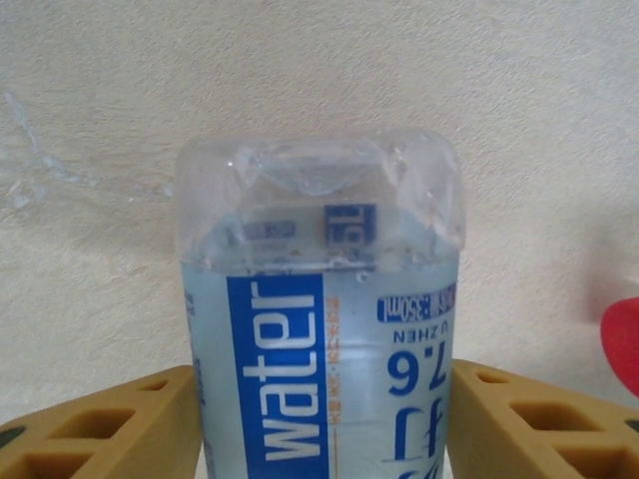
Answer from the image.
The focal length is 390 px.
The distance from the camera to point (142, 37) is 11cm.
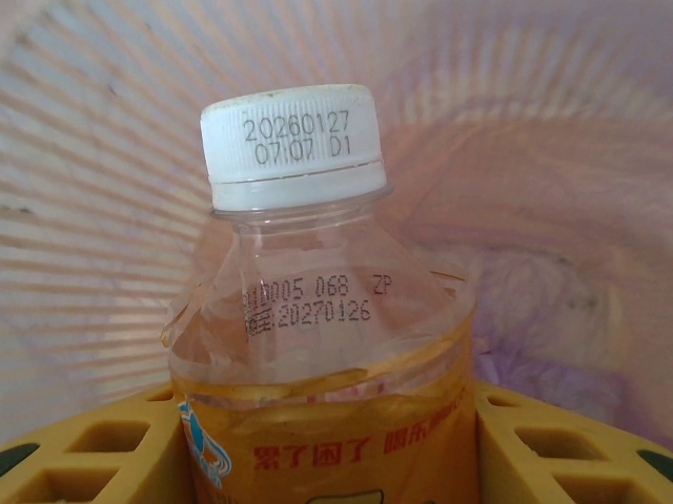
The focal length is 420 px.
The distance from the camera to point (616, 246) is 23cm.
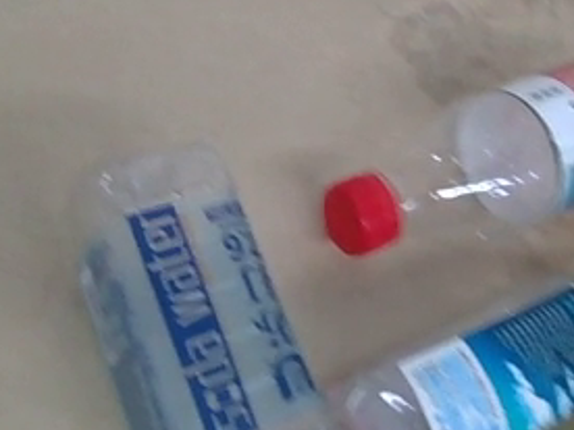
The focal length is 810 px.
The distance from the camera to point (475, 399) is 27cm.
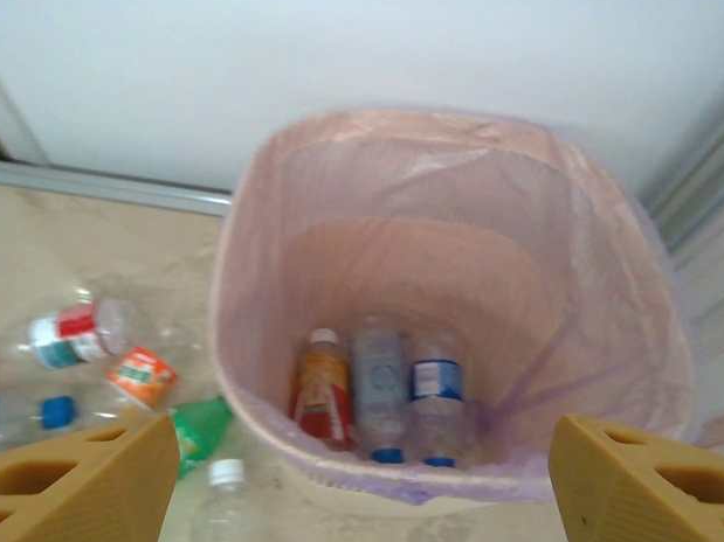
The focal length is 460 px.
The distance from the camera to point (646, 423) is 22cm.
